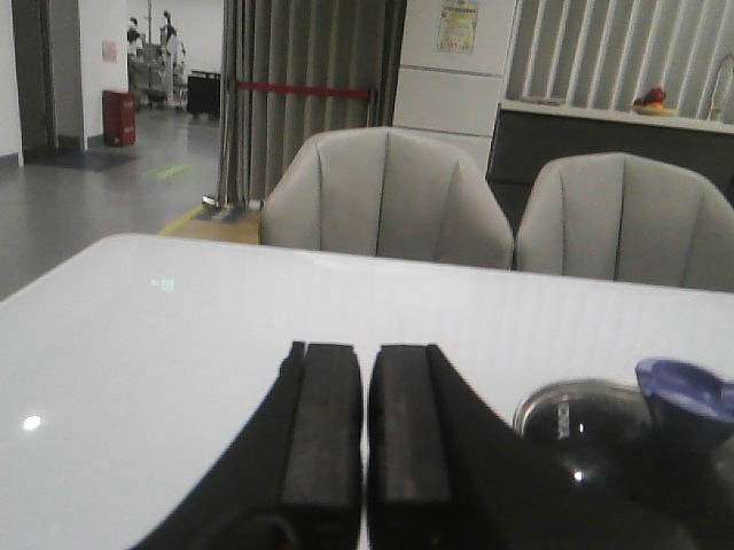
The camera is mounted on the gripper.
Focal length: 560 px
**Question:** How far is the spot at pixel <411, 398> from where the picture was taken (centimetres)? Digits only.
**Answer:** 9.3

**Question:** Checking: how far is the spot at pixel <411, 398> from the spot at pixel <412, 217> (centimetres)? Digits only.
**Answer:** 103.5

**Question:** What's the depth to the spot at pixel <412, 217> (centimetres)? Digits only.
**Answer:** 112.1

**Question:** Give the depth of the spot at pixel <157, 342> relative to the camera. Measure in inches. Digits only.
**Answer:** 22.5

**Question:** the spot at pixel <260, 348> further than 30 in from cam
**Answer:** no

